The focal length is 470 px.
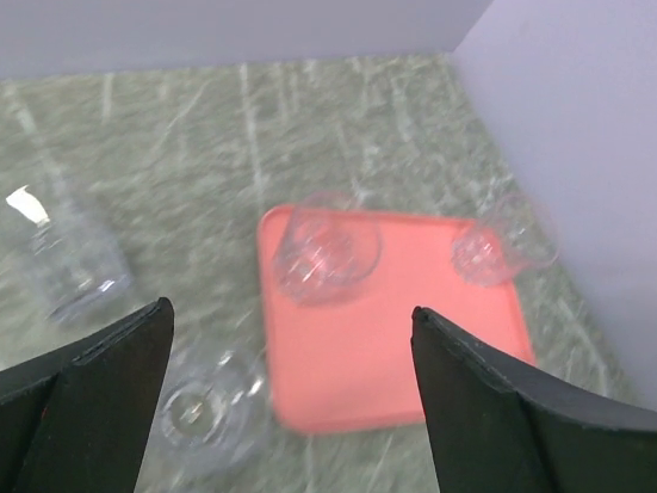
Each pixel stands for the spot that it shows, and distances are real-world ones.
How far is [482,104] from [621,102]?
195mm

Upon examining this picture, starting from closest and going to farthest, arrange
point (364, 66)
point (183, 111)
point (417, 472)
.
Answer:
1. point (417, 472)
2. point (183, 111)
3. point (364, 66)

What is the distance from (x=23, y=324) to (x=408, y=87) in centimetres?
53.6

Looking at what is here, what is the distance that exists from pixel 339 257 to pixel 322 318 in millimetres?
70

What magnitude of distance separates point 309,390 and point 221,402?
8.0cm

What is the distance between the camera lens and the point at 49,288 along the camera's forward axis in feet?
1.208

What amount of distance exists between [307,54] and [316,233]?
25.0cm

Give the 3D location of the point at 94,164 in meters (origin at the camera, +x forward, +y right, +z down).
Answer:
(0.427, -0.218, -0.077)

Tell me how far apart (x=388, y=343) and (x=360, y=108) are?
0.984 ft

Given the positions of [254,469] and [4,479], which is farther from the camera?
[254,469]

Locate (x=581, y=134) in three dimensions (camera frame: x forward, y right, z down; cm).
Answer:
(60.0, 31.8, -14.1)

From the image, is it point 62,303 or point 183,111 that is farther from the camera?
point 183,111

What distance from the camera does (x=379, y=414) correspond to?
1.426 ft

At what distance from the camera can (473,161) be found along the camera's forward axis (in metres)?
0.641

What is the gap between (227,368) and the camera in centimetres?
40.0

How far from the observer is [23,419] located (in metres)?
0.071

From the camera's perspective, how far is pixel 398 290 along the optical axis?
1.647ft

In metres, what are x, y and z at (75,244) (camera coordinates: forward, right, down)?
(0.389, -0.216, -0.002)

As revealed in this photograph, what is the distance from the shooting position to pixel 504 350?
52.6 cm

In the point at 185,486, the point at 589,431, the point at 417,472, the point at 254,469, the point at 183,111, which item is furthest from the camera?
the point at 183,111

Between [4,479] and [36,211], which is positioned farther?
[36,211]

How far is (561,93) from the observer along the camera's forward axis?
60.9cm

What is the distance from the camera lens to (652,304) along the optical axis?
0.580 m
